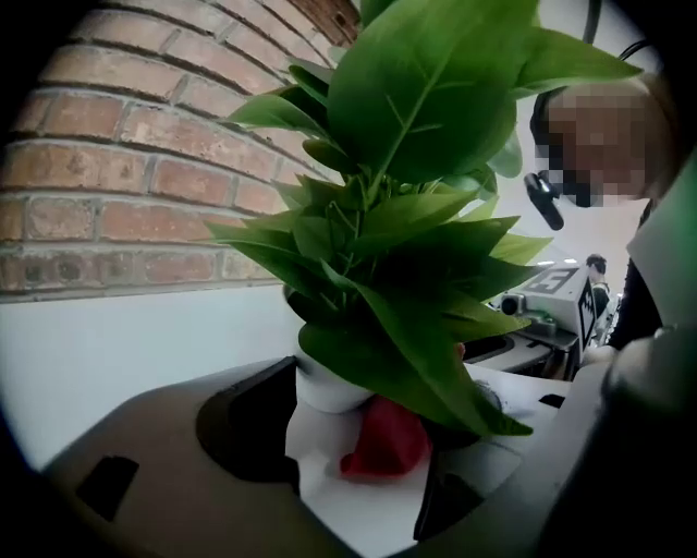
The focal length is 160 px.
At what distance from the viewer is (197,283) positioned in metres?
0.21

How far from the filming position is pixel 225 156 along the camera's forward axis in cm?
17.0

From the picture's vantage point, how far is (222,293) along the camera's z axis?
0.24m

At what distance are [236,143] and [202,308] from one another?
245 millimetres

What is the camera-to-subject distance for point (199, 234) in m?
0.19

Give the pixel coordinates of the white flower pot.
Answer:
(328, 388)

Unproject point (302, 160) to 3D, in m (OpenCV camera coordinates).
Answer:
(-0.095, -0.227, 0.272)

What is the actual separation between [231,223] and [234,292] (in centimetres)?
11.8

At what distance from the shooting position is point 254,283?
11.67 inches

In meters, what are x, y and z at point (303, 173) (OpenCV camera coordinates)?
(-0.095, -0.207, 0.287)

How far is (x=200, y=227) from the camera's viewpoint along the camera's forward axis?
18.5 cm

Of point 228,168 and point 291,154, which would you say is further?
point 291,154

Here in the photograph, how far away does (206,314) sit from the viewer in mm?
177

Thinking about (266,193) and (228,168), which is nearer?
(228,168)

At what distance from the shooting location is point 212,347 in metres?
0.14

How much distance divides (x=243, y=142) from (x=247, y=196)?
0.09 m

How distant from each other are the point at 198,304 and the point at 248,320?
0.08m
